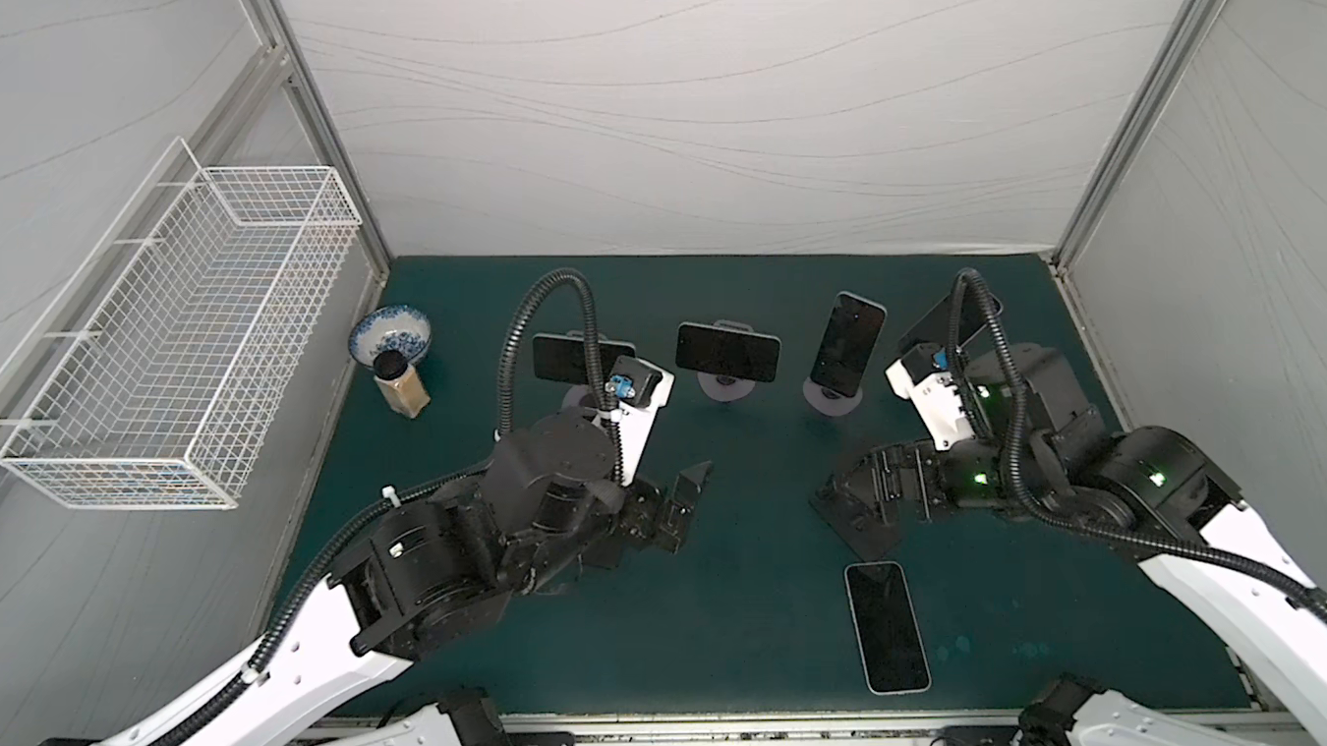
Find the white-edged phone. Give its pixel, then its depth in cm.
(894, 656), 82.4 cm
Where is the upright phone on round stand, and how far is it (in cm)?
(852, 332), 96.1 cm
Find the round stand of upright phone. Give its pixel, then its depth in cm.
(821, 398), 106.2 cm
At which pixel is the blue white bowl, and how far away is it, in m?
(388, 325), 1.103 m
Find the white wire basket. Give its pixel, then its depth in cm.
(156, 367), 69.9 cm
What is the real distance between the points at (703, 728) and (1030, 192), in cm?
93.9
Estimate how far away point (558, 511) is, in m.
0.45
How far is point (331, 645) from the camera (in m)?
0.41
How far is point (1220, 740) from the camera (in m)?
0.55
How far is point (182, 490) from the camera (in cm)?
58.1
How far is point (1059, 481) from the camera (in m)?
0.50
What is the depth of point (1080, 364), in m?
1.12
